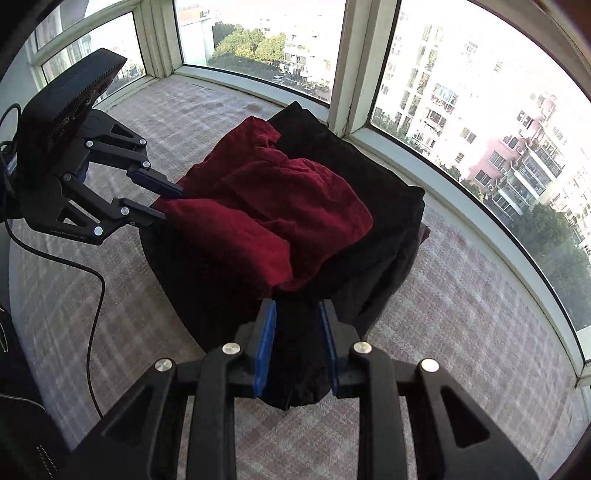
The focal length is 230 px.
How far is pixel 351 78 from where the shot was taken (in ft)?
0.807

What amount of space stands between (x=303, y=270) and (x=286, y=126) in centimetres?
17.5

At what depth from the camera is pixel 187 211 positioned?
15.9cm

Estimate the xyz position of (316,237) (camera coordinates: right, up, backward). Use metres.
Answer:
(0.013, 0.006, -0.158)

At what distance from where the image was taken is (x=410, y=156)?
30.3 cm

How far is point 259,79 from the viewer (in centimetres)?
40.1

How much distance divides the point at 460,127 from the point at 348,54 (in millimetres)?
181

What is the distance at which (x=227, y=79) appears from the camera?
42.1 centimetres

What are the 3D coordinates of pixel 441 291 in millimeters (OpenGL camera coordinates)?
(169, -52, -222)

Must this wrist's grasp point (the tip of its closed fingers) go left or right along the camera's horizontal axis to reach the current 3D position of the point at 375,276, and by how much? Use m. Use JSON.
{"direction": "right", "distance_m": 0.056}

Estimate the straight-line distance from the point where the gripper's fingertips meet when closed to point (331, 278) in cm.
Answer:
3.6

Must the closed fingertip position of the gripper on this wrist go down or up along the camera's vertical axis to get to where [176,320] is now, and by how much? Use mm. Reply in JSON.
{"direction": "down", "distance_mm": 38}

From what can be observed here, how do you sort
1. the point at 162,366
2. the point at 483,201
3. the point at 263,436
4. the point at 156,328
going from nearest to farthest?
the point at 162,366 → the point at 263,436 → the point at 156,328 → the point at 483,201

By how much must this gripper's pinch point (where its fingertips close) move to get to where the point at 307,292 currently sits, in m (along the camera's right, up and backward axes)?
(0.006, 0.006, -0.020)

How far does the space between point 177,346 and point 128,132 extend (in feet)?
0.689

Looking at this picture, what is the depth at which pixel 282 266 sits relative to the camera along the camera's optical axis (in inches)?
6.08

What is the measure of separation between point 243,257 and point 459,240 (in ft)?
0.926

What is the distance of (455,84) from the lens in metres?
0.180

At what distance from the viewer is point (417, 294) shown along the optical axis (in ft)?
0.723

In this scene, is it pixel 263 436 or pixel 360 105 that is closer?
pixel 263 436

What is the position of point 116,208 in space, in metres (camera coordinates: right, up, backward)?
(-0.137, 0.029, -0.131)

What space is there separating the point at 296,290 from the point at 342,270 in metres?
0.035

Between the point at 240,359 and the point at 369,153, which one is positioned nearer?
the point at 240,359

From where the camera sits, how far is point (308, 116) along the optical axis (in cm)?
24.3

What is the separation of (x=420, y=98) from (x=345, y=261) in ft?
0.888

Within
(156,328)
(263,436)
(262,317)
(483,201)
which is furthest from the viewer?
(483,201)
